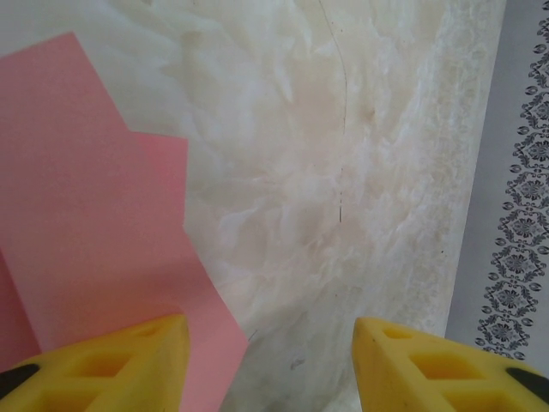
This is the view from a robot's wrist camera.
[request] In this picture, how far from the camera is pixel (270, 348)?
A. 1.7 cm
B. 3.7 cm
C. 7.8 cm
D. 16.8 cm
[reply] D.
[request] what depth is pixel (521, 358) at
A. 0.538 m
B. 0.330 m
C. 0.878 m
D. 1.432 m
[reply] A.
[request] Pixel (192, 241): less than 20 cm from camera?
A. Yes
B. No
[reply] A.
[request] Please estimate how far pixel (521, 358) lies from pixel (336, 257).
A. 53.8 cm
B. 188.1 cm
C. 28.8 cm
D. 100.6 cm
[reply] A.
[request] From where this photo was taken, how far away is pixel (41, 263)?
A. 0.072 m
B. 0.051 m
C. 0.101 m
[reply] A.
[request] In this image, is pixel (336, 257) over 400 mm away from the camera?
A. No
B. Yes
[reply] A.
